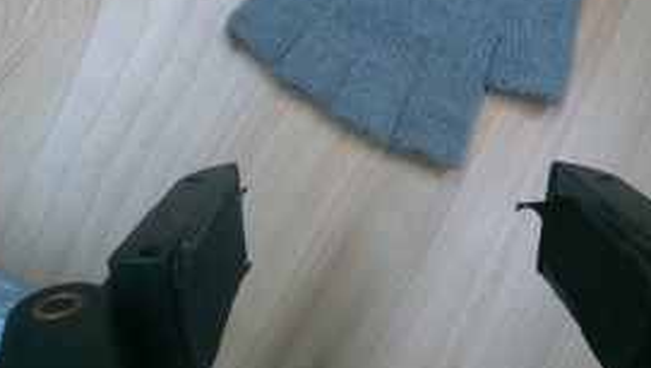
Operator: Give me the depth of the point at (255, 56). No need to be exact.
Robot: About 188 mm.
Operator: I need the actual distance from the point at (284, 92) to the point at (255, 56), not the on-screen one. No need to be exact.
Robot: Roughly 17 mm.
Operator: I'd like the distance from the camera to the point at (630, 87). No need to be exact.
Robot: Close to 194 mm.
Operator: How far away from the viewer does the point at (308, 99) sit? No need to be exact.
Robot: Depth: 186 mm.
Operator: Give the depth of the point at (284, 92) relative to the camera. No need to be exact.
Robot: Roughly 186 mm.
